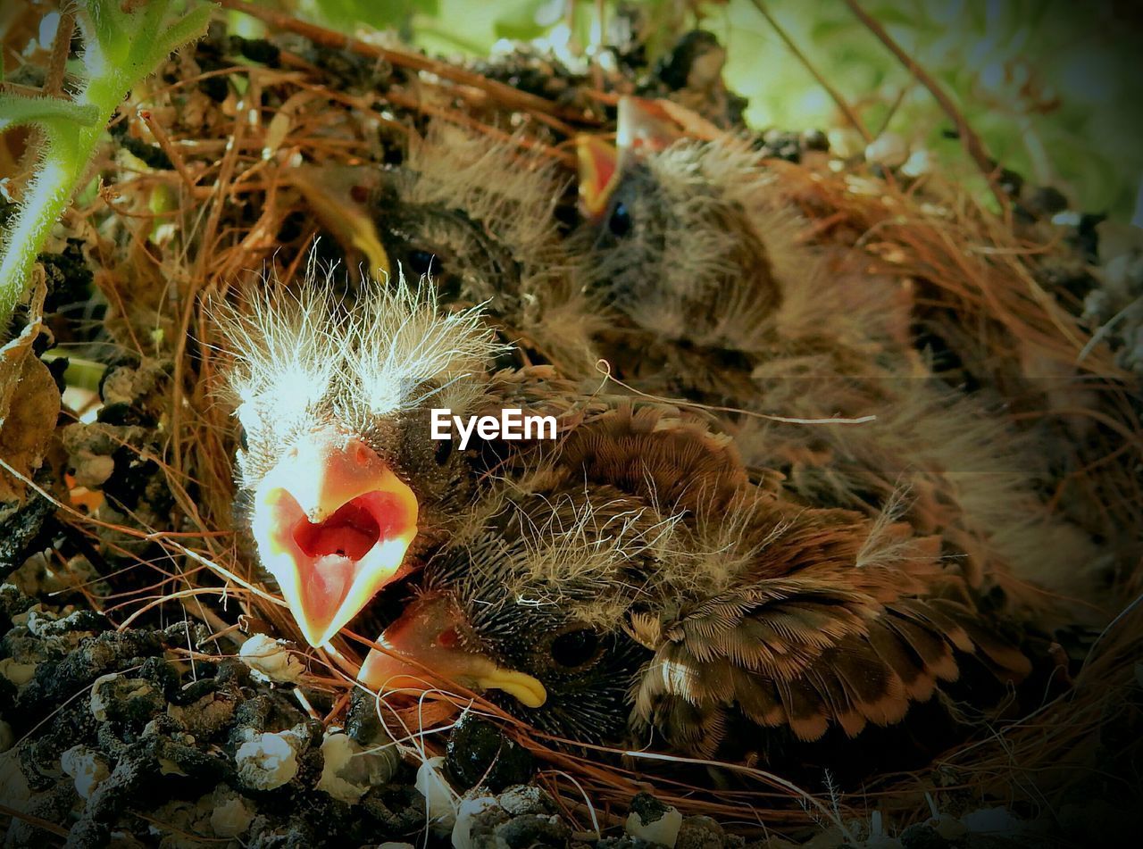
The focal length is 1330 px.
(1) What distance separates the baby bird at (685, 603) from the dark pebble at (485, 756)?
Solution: 2.3 cm
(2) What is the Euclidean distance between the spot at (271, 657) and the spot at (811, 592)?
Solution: 4.9 cm
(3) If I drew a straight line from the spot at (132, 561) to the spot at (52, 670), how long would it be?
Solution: 2.0 cm
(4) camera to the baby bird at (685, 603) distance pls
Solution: 12.1 cm
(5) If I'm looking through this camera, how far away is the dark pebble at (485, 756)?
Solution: 11.1 cm
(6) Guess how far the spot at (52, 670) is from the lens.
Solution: 11.0 cm
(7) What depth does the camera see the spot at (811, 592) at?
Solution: 12.1 cm
